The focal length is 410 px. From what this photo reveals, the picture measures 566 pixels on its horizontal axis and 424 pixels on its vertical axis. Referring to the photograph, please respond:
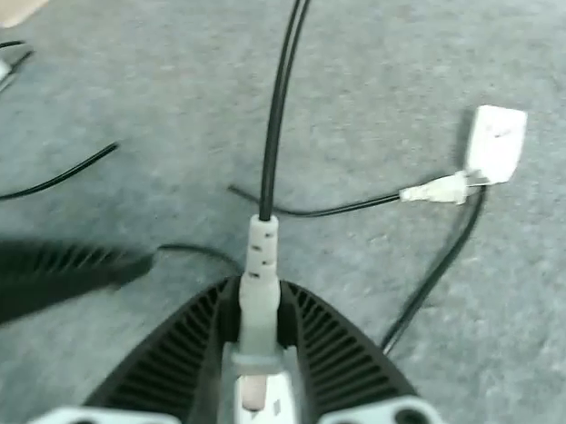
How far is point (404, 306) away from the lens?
0.778 feet

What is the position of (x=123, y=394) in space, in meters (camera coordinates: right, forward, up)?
(-0.031, 0.080, -0.035)

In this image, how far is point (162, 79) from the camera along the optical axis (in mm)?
365

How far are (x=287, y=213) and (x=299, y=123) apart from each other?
3.11 inches

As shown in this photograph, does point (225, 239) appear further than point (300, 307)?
Yes

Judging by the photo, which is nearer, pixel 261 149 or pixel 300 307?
pixel 300 307

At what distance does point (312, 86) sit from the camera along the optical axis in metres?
0.330

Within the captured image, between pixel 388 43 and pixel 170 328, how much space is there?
31.3cm

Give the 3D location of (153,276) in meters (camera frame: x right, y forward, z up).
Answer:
(-0.086, 0.275, -0.043)

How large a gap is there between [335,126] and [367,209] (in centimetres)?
7.4

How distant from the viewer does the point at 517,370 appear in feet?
0.694

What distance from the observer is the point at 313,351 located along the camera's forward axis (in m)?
0.096

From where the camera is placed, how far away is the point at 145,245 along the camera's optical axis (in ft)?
0.942

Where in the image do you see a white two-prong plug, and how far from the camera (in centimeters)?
(261, 242), 11.8 centimeters

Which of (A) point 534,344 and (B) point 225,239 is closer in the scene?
(A) point 534,344

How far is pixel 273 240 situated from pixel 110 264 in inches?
2.33

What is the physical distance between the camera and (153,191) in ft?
1.012

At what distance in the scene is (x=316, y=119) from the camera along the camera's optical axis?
313mm
